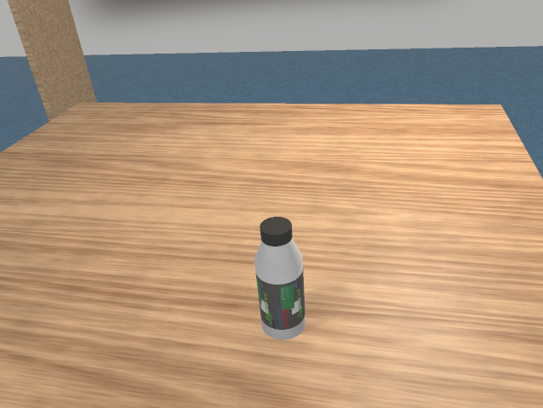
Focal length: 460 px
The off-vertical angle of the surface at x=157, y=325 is 90°.
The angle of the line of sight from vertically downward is 58°.
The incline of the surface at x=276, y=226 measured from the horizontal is 0°.
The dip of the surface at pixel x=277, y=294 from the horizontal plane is 90°.
